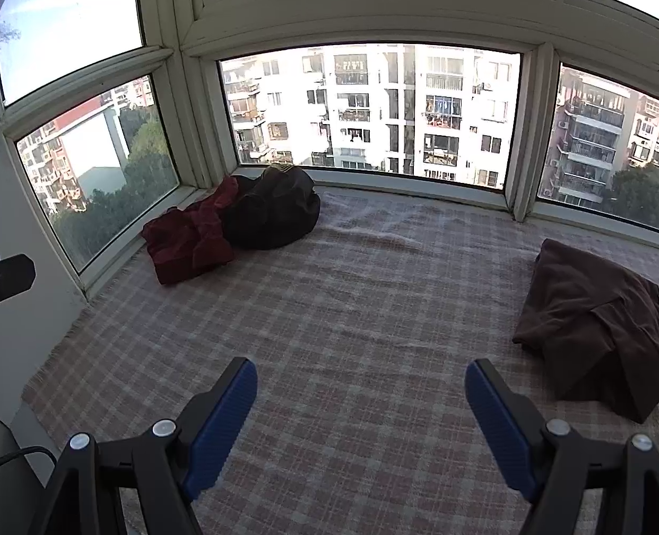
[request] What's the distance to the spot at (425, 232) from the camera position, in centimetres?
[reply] 52.7 centimetres.
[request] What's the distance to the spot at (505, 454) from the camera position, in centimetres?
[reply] 6.9 centimetres.
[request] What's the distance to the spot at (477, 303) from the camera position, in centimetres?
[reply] 40.2 centimetres.
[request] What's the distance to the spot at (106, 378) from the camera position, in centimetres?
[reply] 37.1 centimetres.
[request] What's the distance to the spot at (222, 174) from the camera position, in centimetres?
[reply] 75.4 centimetres.
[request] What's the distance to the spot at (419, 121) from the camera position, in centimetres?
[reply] 55.5 centimetres.
